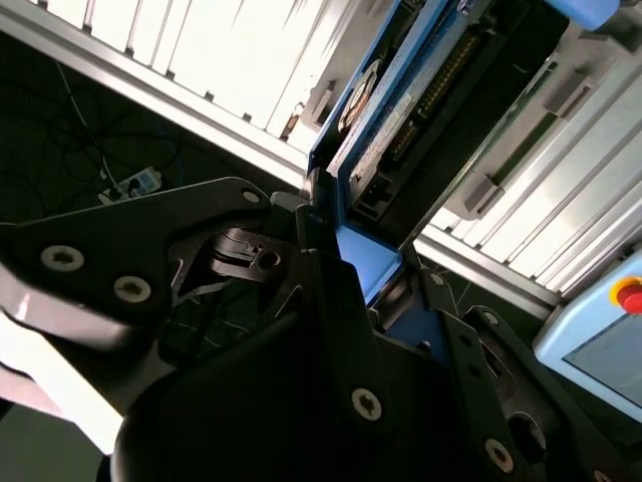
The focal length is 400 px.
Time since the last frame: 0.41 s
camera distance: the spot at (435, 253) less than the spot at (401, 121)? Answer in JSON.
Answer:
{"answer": false}
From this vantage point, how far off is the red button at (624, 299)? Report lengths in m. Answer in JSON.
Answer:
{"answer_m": 0.395}
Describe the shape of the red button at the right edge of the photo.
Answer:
Round
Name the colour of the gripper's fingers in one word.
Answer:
Black
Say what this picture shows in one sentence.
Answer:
A black robotic gripper is holding or touching a blue-framed object with electronic-looking parts, above a metal-framed work surface with a control panel off to the right.
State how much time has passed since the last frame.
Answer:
It has been 0.41 s since the last frame.
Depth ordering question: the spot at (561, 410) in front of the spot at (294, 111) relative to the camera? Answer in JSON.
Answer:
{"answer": true}
